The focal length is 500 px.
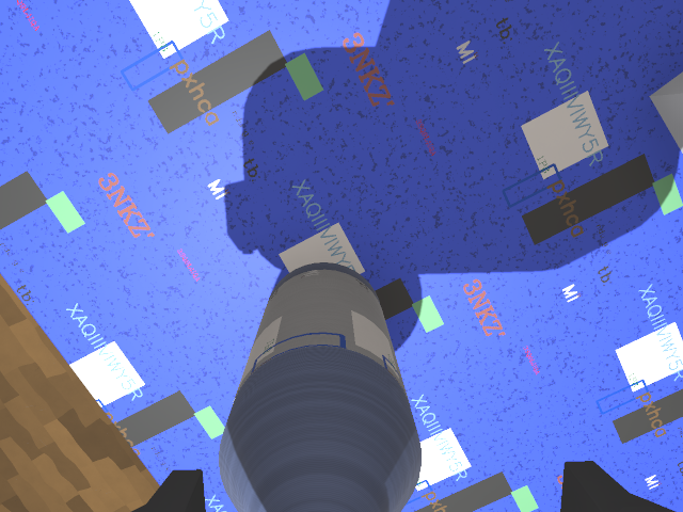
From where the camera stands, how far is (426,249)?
28.5 centimetres

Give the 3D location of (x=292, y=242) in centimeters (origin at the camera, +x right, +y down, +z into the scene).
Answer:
(-2.8, -0.8, 28.2)

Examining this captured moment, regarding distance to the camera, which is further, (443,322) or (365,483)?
(443,322)

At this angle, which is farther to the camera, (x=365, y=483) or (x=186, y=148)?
(x=186, y=148)

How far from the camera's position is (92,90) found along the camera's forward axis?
25.9cm

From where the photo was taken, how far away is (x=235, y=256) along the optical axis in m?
0.283

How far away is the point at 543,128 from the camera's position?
0.270 m

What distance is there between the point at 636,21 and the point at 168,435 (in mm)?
356

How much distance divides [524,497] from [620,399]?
0.298 ft

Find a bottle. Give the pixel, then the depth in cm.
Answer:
(321, 404), 15.1 cm

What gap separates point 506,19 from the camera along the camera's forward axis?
0.837ft

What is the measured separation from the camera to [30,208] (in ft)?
0.897

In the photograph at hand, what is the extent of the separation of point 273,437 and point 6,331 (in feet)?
3.402

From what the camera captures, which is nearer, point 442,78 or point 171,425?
point 442,78

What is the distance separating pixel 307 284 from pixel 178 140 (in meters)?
0.105

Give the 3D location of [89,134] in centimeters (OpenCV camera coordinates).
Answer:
(-13.5, -6.5, 26.4)

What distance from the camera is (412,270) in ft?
0.946

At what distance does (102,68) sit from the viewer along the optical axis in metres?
0.256
